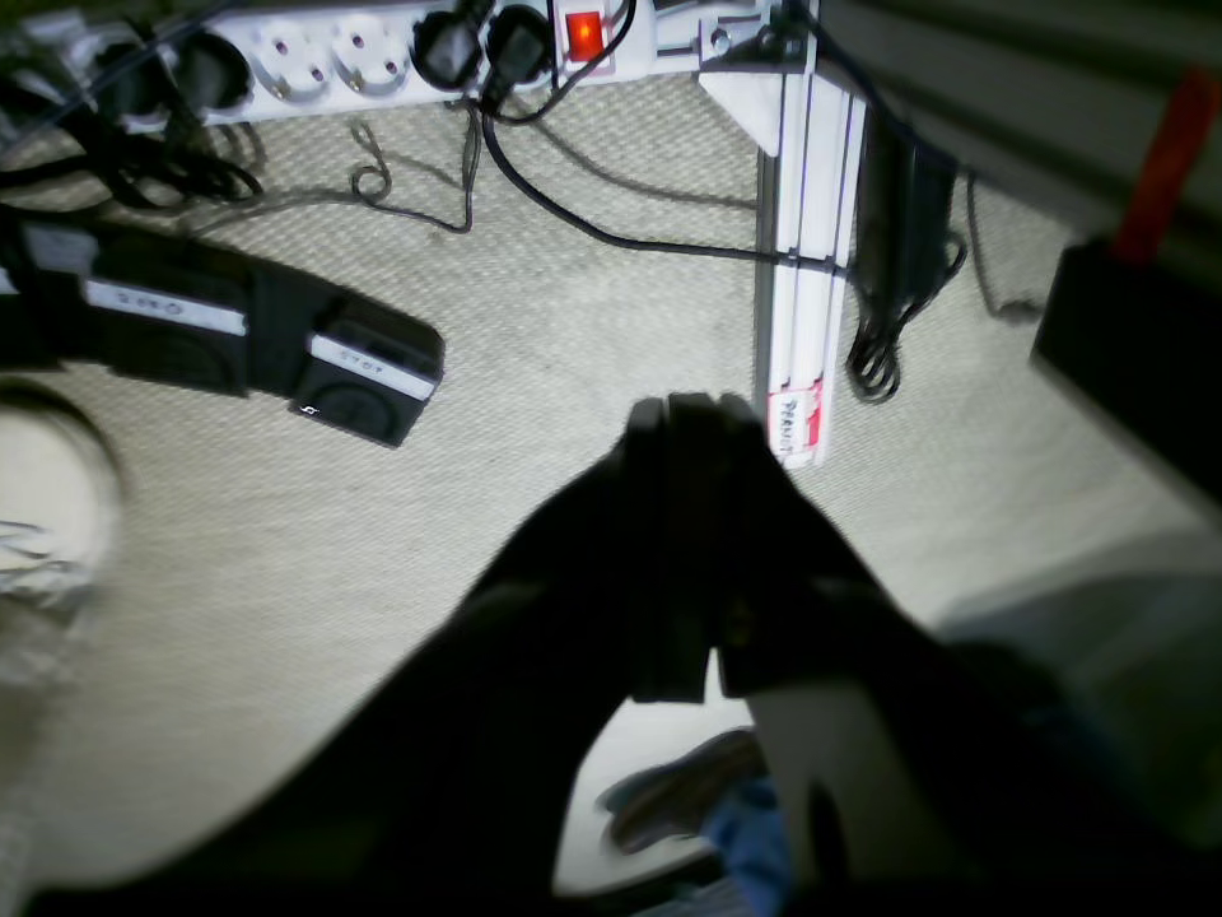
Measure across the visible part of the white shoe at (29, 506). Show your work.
Actual size ≈ 15.7 cm
Edge pixels: (0, 594), (62, 409)
Apparent size = sqrt((62 - 0)^2 + (594 - 409)^2) = 195 px
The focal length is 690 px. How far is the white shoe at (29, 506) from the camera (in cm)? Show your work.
Depth = focal length * actual size / apparent size = 690 * 15.7 / 195 = 55.6 cm
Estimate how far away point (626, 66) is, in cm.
42.1
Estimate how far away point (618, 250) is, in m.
0.566
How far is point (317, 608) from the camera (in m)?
0.770
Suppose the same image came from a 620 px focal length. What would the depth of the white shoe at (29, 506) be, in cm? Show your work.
Depth = focal length * actual size / apparent size = 620 * 15.7 / 195 = 49.9 cm
